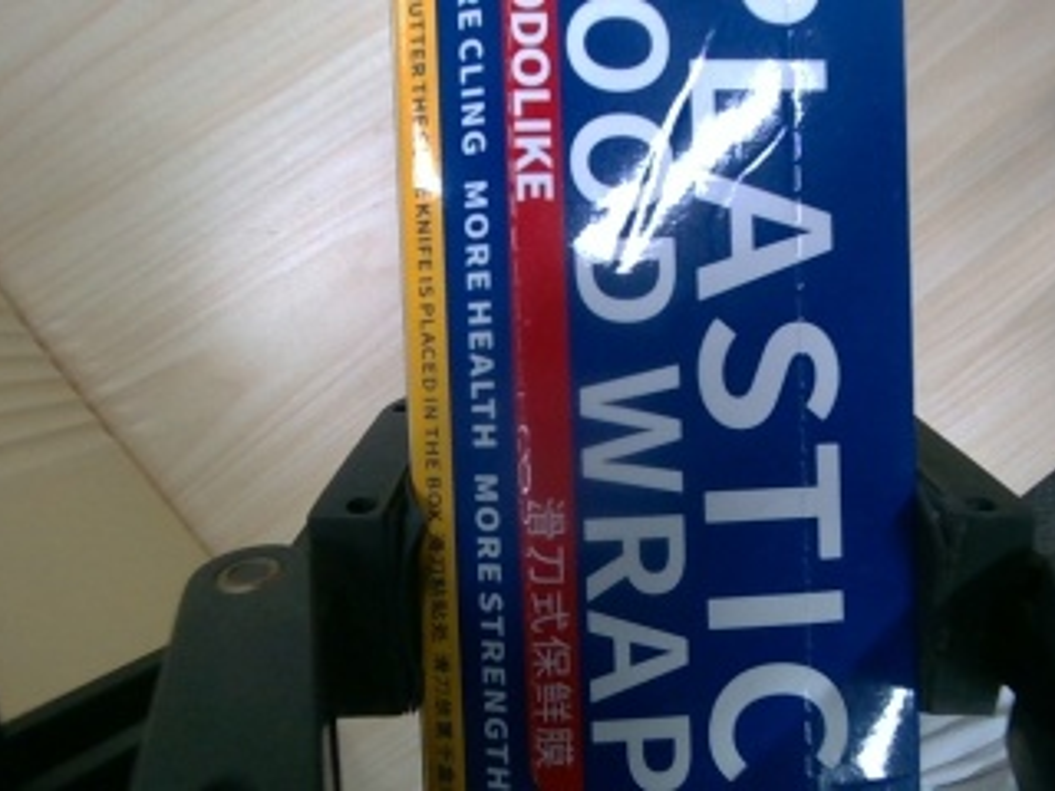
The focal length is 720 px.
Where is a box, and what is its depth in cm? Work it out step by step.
Location: (654, 242)
Endpoints: (411, 397), (912, 390)
Size in the image = √((912 − 411)² + (397 − 390)²) = 501 px
True size ≈ 5.6 cm
Distance from the camera = focal length × true size ÷ size in the image = 720 × 5.6 ÷ 501 = 8.0 cm
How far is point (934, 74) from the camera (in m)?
0.296
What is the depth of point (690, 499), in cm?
7.9
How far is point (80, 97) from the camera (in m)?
0.242
